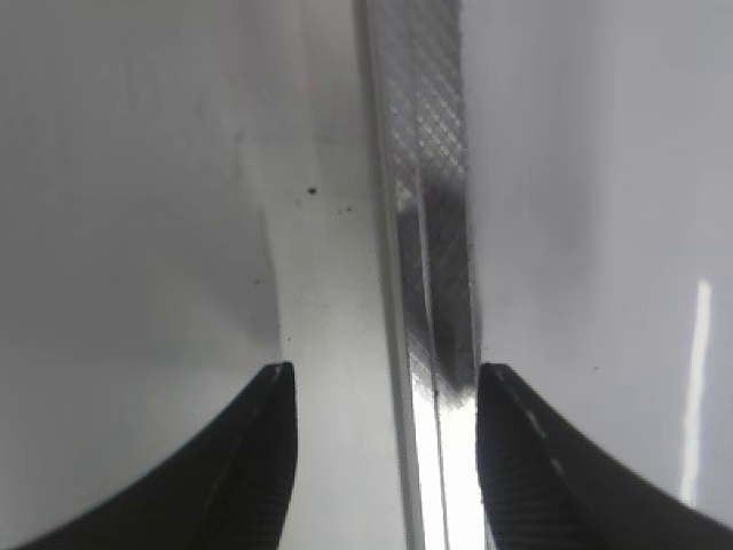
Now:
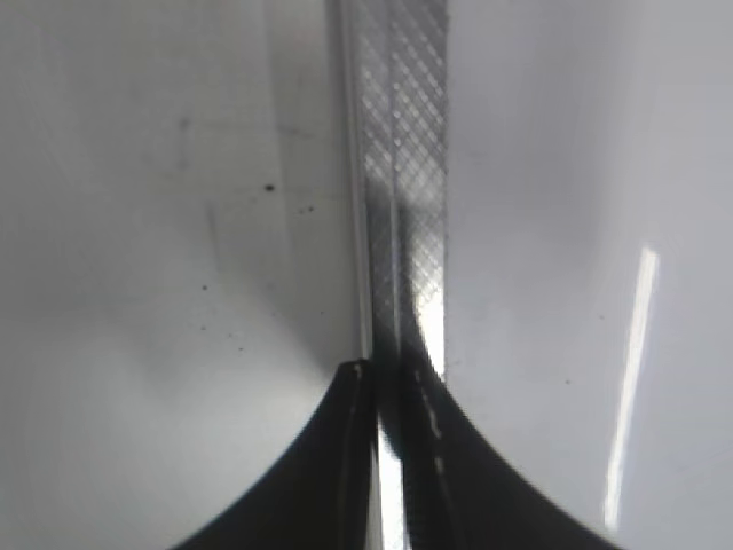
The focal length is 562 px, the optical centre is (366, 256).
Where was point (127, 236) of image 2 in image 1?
[191, 237]
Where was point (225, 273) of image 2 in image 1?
[273, 268]
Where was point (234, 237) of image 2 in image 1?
[281, 236]
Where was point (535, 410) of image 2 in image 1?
[566, 399]
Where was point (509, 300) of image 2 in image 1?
[533, 290]
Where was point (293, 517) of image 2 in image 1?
on the gripper
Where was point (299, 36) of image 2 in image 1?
[333, 59]
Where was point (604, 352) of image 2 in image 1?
[630, 340]
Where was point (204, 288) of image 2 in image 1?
[256, 282]
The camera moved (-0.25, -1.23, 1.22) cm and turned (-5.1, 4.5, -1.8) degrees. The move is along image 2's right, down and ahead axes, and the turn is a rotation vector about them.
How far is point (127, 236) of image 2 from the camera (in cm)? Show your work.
Match in image 1: (191, 237)
Lens distortion: small
Without the rotation = (191, 237) rotated by (5.1, -4.5, 1.8) degrees = (141, 179)
Shift in y = 179 − 236 = -57 px
Pixels from centre = 179 − 256 = -77 px
Depth = (focal length × move down − pixels from centre × move ahead) / shift = (562 × (-1.23) − (-77) × 1.22) / (-57) = (-691.26 − (-93.94)) / (-57) = -597.32 / (-57) = 10.5 cm
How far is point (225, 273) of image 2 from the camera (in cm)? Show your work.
Match in image 1: (273, 268)
Lens distortion: small
Without the rotation = (273, 268) rotated by (5.1, -4.5, 1.8) degrees = (227, 214)
Shift in y = 214 − 273 = -59 px
Pixels from centre = 214 − 256 = -42 px
Depth = (focal length × move down − pixels from centre × move ahead) / shift = (562 × (-1.23) − (-42) × 1.22) / (-59) = (-691.26 − (-51.24)) / (-59) = -640.02 / (-59) = 10.8 cm
